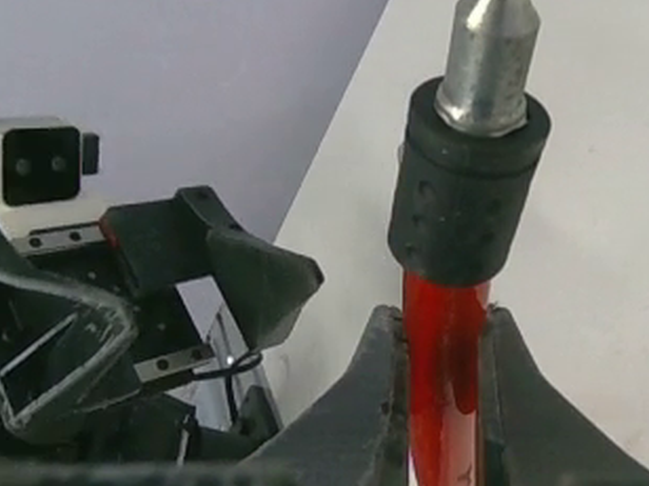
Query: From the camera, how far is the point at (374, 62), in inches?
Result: About 30.4 in.
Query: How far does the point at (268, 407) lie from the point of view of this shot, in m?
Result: About 0.709 m.
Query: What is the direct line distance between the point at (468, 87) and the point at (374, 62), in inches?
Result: About 27.2 in.
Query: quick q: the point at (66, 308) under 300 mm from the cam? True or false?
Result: False.
